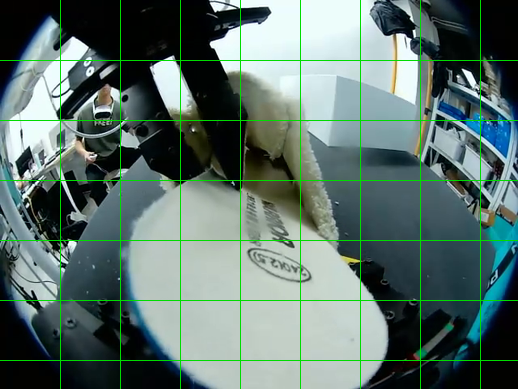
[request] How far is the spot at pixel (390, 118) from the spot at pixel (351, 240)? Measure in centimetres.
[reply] 33.8 centimetres
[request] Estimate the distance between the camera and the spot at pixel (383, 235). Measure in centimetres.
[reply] 13.2 centimetres
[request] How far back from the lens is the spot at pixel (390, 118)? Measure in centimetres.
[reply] 27.6 centimetres
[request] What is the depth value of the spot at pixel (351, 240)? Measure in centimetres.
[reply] 13.3 centimetres
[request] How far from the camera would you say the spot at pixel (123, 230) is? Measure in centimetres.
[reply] 13.5 centimetres
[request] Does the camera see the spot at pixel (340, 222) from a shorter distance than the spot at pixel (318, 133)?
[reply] yes
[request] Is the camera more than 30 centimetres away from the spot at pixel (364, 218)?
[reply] no
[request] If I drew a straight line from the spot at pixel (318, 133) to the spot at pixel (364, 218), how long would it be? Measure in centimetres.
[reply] 23.9 centimetres
